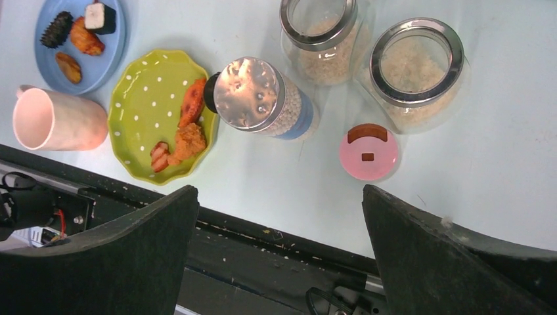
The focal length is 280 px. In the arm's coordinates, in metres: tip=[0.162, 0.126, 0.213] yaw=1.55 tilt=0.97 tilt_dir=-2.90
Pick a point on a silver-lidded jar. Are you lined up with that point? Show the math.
Silver-lidded jar: pixel (263, 106)
Spot straight below the gripper: (339, 178)
Gap right in the picture ~ -0.034 m
Gap up in the picture ~ 0.058 m
Picture right, in the arm's axes = (cos(yaw), sin(yaw)) = (cos(1.55), sin(1.55)) = (0.021, 1.000)
Picture up, in the arm's axes = (-sin(yaw), cos(yaw)) = (-1.000, 0.021)
Move = gap right * picture right + gap up * picture up = -0.034 * (0.021, 1.000) + 0.058 * (-1.000, 0.021) = (-0.059, -0.033) m
New position = tip + move = (0.162, 0.126) + (-0.059, -0.033) = (0.103, 0.093) m
Length of the move = sqrt((-0.059)**2 + (-0.033)**2) = 0.068 m
Lined up (within 0.02 m)? 0.068 >= 0.02, so no
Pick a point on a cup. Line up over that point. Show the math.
Cup: pixel (58, 121)
Spot straight below the gripper: (339, 178)
Gap right in the picture ~ -0.369 m
Gap up in the picture ~ 0.076 m
Picture right, in the arm's axes = (cos(yaw), sin(yaw)) = (cos(1.55), sin(1.55)) = (0.021, 1.000)
Picture up, in the arm's axes = (-sin(yaw), cos(yaw)) = (-1.000, 0.021)
Move = gap right * picture right + gap up * picture up = -0.369 * (0.021, 1.000) + 0.076 * (-1.000, 0.021) = (-0.084, -0.367) m
New position = tip + move = (0.162, 0.126) + (-0.084, -0.367) = (0.078, -0.241) m
Length of the move = sqrt((-0.084)**2 + (-0.367)**2) = 0.376 m
Lined up before the move (within 0.02 m)? 0.376 >= 0.02, so no
